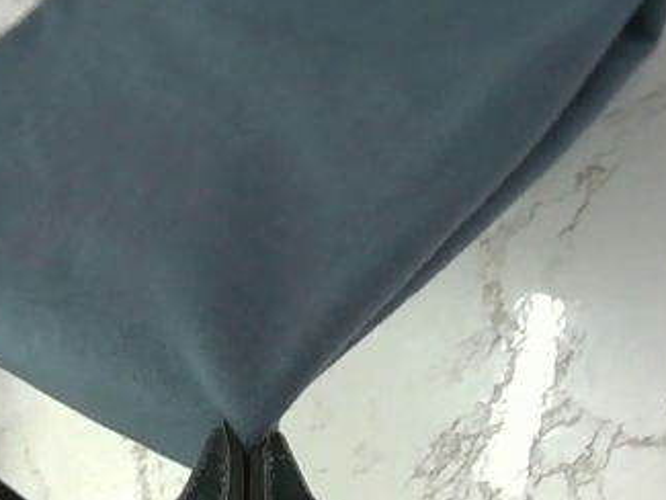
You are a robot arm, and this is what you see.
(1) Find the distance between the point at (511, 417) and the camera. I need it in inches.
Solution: About 10.7 in
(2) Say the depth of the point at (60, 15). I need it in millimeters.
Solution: About 336 mm
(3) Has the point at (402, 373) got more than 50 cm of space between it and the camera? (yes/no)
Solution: No
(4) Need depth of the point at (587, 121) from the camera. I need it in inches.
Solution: About 9.9 in
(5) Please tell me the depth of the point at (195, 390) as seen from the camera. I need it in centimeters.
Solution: About 15.1 cm
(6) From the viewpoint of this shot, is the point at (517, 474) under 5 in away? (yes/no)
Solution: No
